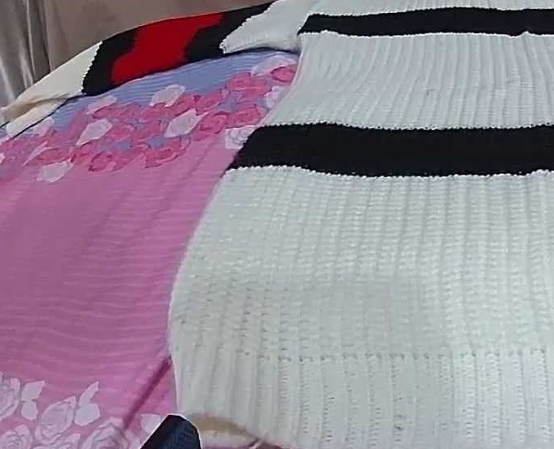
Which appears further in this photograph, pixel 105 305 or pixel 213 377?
pixel 105 305

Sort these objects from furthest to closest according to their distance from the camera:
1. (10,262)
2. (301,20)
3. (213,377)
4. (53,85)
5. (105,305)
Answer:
(53,85), (301,20), (10,262), (105,305), (213,377)

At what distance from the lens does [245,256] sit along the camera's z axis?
0.224 metres

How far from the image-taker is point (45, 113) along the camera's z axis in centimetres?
54.8

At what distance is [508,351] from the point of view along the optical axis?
14.7 cm

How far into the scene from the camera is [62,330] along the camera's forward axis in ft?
0.788

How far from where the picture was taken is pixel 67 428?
7.48 inches

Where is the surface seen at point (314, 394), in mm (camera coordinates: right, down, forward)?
(11, 57, 161)

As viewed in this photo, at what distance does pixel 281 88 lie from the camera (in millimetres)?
372

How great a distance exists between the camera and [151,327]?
219 mm

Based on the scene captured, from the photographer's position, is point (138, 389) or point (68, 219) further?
point (68, 219)

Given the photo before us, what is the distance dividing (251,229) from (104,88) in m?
0.372

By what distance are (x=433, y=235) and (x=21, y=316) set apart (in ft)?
0.754

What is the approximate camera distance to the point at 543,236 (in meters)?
0.179

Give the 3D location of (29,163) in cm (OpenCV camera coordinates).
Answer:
(-24.6, -6.3, 44.8)

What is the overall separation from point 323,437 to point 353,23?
0.363 meters

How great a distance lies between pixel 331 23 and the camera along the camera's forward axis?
0.425 metres

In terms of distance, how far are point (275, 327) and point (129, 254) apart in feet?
0.385

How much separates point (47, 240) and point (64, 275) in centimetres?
5.6

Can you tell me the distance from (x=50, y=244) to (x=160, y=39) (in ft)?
1.046

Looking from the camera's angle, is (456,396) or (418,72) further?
(418,72)

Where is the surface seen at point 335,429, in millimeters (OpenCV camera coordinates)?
(17, 65, 149)

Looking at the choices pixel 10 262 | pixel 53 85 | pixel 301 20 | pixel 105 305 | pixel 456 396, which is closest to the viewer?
pixel 456 396
